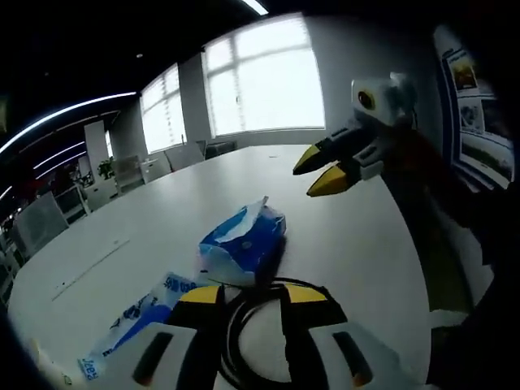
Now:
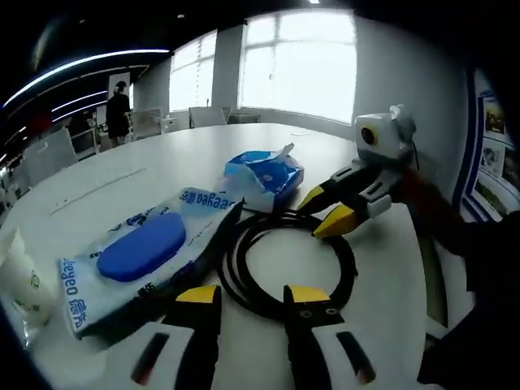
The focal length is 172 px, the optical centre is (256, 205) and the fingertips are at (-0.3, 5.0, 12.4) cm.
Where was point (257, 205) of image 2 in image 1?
[240, 281]
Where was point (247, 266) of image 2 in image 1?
[239, 349]
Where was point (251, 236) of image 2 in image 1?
[242, 315]
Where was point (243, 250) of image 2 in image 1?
[236, 333]
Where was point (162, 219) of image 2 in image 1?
[155, 312]
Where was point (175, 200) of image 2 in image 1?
[161, 287]
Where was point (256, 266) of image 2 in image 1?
[248, 346]
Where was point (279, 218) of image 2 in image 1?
[268, 290]
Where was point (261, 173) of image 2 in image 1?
[238, 242]
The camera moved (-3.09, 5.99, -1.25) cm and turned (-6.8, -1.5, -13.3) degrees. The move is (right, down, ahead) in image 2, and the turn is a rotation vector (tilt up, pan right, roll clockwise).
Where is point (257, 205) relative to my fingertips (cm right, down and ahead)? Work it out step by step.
Same point in image 1: (240, 281)
Lens distortion: too large to triangulate
Depth: about 21.7 cm
Right of the camera = (x - centre x) * depth / focal length = (257 - 256) * 21.7 / 172 = 0.1 cm
Down from the camera = (y - centre y) * depth / focal length = (205 - 205) * 21.7 / 172 = 0.0 cm
From the fingertips = (right, down, depth) - fingertips = (0.1, 0.0, 21.7) - (-0.3, 5.0, 12.4) = (0.4, -5.0, 9.3) cm
Would the fingertips close on that exact spot? no
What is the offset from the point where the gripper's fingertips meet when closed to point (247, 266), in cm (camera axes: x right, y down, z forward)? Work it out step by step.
Same point in image 1: (239, 349)
Lens distortion: too large to triangulate
Depth: about 15.1 cm
Right of the camera: about -0.9 cm
Down from the camera: about 5.5 cm
From the fingertips = (right, down, depth) - fingertips = (-0.9, 5.5, 15.1) - (-0.3, 5.0, 12.4) = (-0.6, 0.5, 2.7) cm
Would the fingertips close on that exact spot? no
